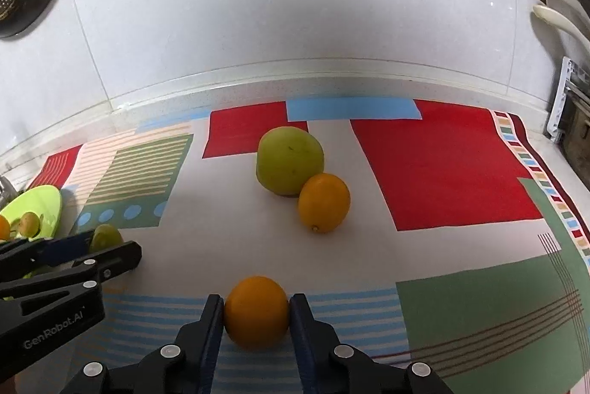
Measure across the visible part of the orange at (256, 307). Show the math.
Real size: about 3.4 cm
Endpoints: (256, 275), (256, 350)
Apparent size = 350 - 275 = 75 px
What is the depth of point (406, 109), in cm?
24.5
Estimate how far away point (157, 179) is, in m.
0.237
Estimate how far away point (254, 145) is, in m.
0.247
